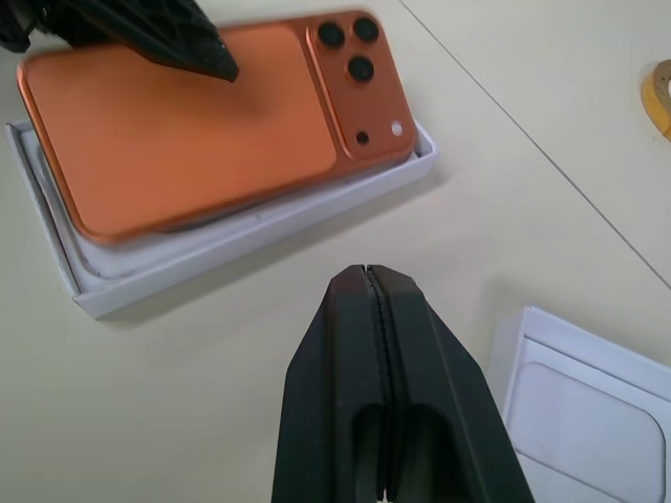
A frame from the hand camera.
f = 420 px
### Estimate depth: pixel (60, 210).
Approx. 170 mm

### At what distance from the camera does the lid near (586, 402) appear?
Approx. 184 mm

### does pixel (549, 472) sit further than 400 mm away from the lens
(Y/N)
N

### How far apart, point to point, are the box near (252, 225) and the lid near (586, 402)?
Approx. 170 mm

